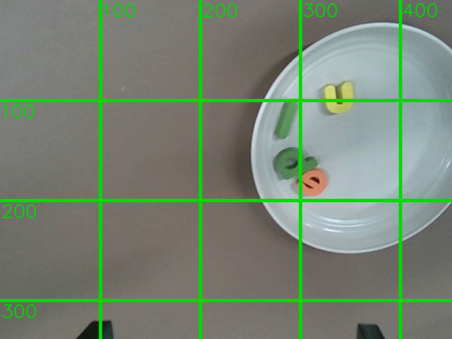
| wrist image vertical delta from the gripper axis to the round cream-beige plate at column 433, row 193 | up 24mm |
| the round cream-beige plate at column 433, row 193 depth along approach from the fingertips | 220mm |
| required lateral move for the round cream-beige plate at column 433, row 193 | right |
